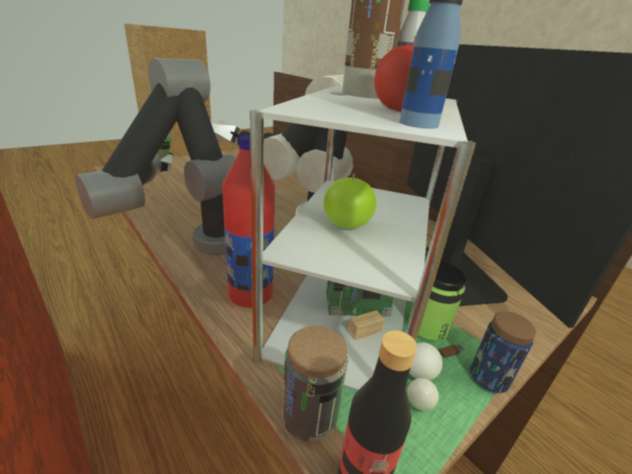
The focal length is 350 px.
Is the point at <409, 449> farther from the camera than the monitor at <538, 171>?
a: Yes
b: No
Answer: b
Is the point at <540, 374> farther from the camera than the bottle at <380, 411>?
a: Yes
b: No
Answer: a
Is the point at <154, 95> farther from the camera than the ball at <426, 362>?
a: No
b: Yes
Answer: b
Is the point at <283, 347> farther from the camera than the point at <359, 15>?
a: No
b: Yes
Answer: b
